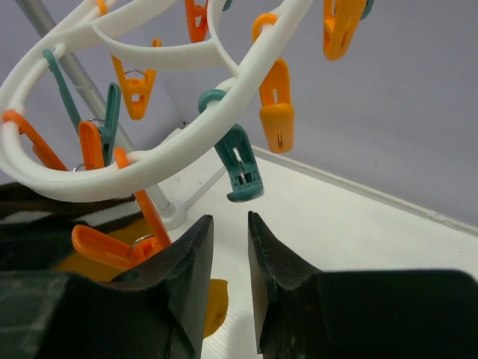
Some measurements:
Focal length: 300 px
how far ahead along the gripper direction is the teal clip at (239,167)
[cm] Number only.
1.5

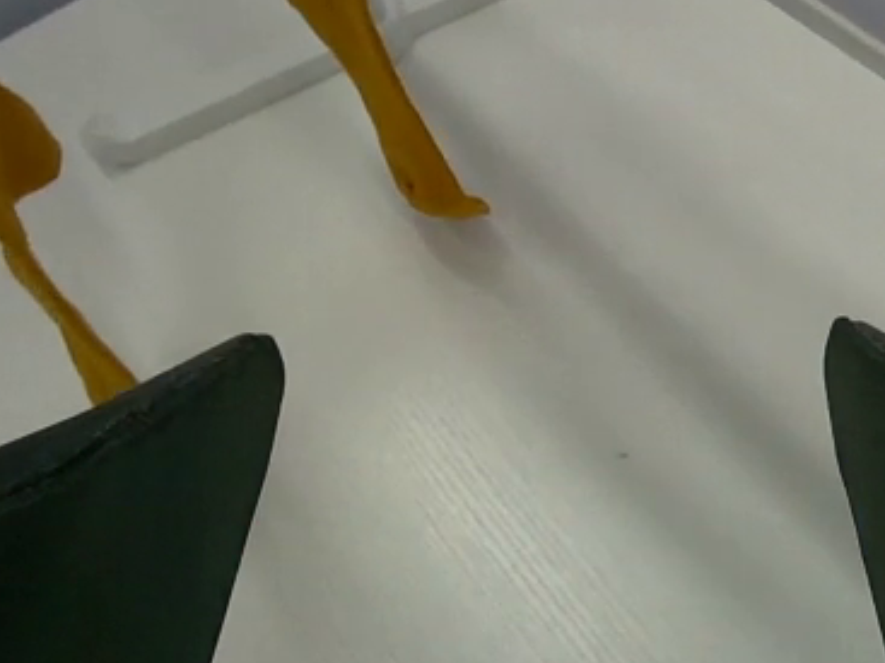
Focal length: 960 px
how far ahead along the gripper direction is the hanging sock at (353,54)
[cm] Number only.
26.1

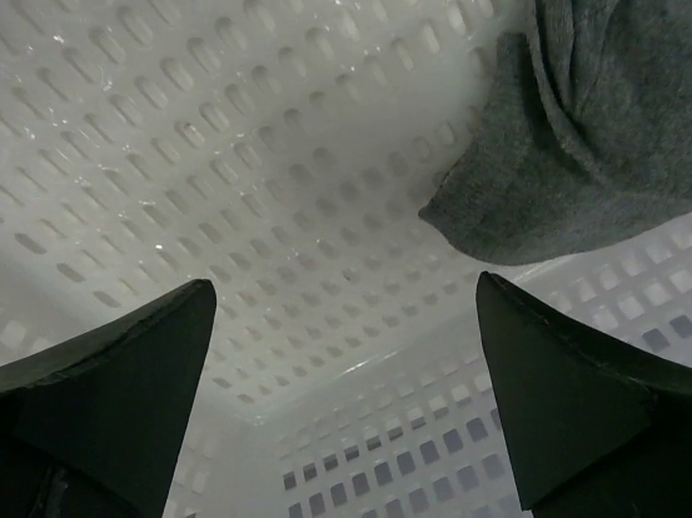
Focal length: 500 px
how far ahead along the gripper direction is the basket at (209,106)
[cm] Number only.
4.4

